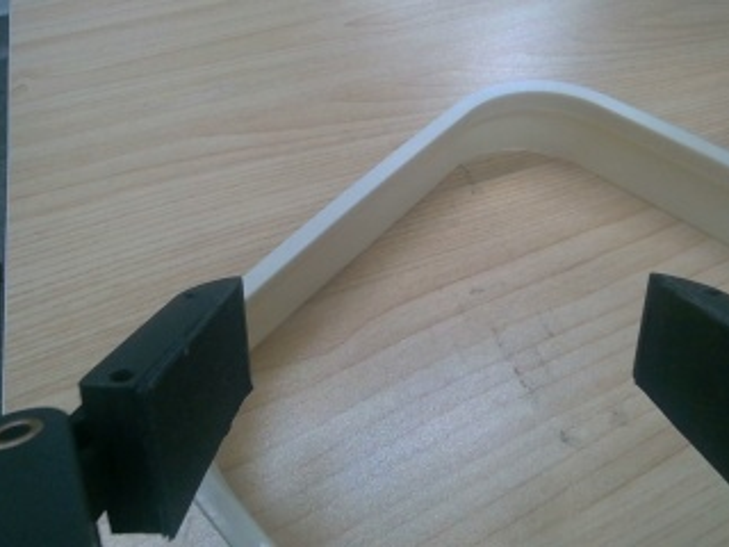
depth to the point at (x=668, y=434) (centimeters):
13.7
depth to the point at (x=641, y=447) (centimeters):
13.5
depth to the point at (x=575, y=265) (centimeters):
16.9
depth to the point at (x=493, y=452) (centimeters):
13.7
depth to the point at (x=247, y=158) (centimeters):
20.4
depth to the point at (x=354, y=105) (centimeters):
21.9
